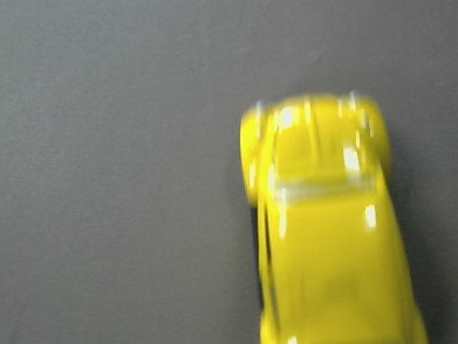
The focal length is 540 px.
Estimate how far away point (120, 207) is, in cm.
19.0
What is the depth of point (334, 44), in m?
0.209
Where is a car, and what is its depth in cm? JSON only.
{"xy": [340, 311], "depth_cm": 13.9}
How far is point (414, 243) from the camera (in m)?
0.179
